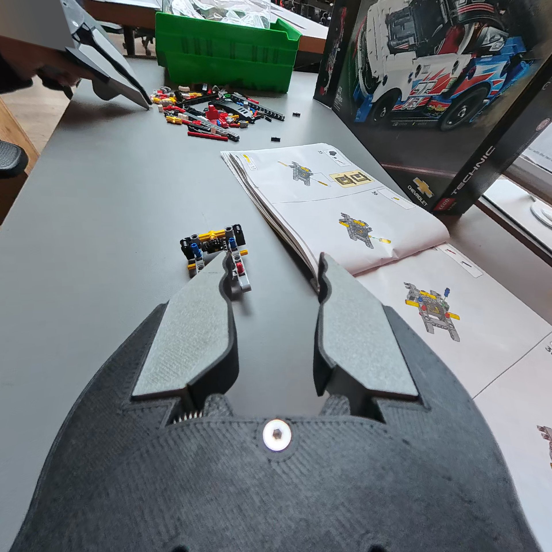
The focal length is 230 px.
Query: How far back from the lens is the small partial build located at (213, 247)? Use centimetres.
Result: 20.7 centimetres
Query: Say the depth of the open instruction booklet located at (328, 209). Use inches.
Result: 11.3 inches
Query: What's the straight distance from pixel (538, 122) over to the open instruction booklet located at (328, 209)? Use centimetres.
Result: 22.1 centimetres
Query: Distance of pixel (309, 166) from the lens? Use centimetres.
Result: 35.7 centimetres
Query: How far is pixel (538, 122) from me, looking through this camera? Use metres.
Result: 0.236 metres
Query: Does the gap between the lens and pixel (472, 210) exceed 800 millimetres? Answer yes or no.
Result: No
